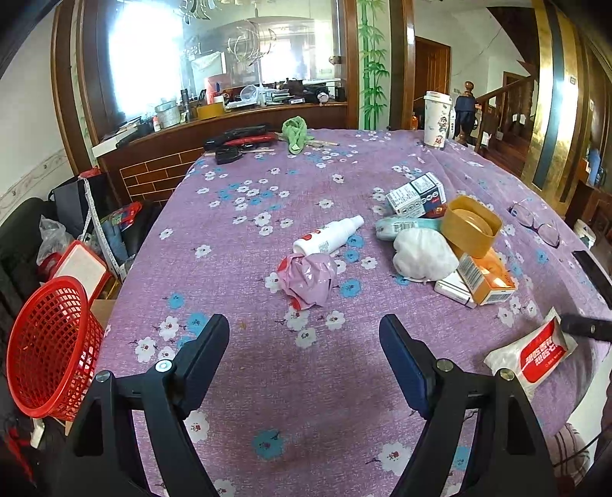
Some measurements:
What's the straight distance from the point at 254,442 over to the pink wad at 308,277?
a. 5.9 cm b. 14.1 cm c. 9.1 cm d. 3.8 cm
b
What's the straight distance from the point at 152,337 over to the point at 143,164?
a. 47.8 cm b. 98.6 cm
b
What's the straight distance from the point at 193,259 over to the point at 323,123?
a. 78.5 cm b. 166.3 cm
a
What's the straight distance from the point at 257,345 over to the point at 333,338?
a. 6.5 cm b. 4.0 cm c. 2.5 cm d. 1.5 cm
a
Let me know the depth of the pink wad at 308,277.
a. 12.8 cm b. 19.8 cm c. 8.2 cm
b
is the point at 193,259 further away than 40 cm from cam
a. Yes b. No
b
